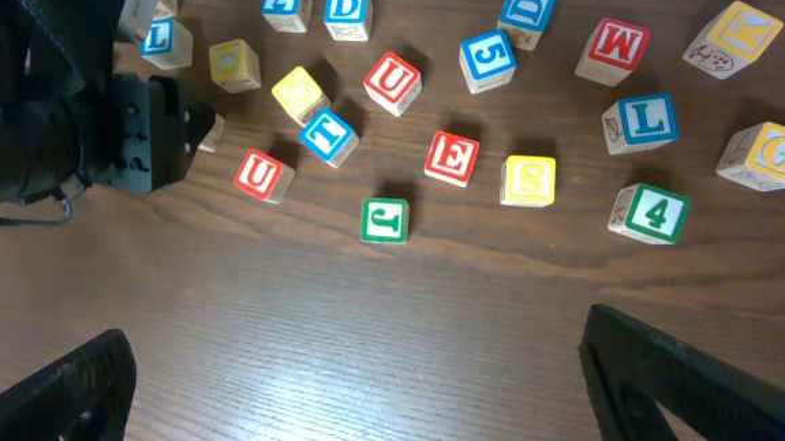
From which side of the photo should a sideways-moving cover start so that the yellow cube near column 529, row 169 stays visible longer than the red-faced cube near column 392, row 83, right or left?
Left
Cutting the print down the middle and keeping only the left piece, would you still have most of the green-faced cube near column 650, row 210?
No
Suppose a light puff of air blows the green-faced cube near column 650, row 210 slightly toward the camera's right. Do the green-faced cube near column 650, row 210 and the yellow cube near column 529, row 169 end up closer together or further apart?
Further apart
Which of the green-faced cube near column 650, row 210 or the red-faced cube near column 392, row 83 leaves more empty space between itself and the top of the image?
The green-faced cube
With pixel rows counted downward from the top edge, which has the smaller row number, the red-faced cube near column 392, row 83 or the green-faced cube near column 650, row 210?
The red-faced cube
